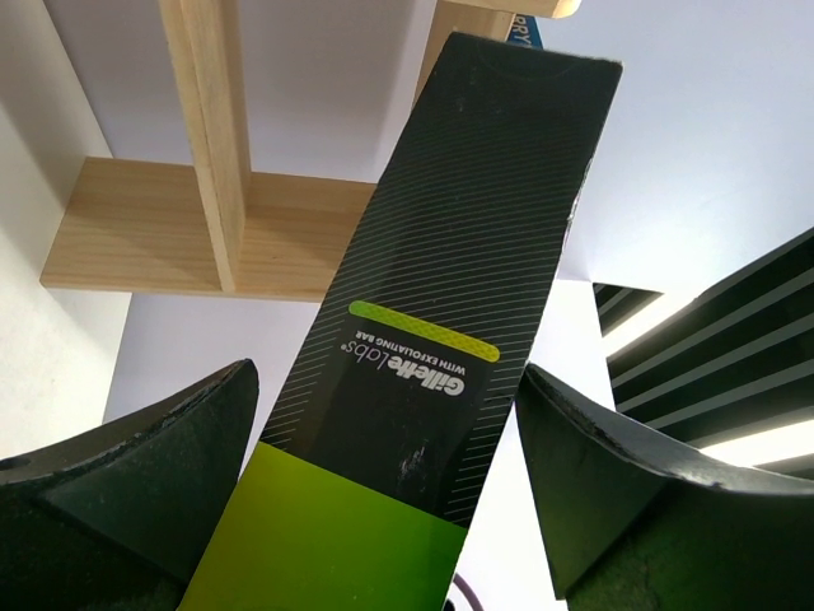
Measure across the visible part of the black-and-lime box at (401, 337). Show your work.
Actual span ≈ 5.1 cm
Edges: (325, 301), (514, 390)
Span in pixels = √((514 - 325)² + (390 - 301)²) = 209 px
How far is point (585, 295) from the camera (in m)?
1.15
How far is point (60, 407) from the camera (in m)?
0.62
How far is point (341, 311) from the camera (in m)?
0.12
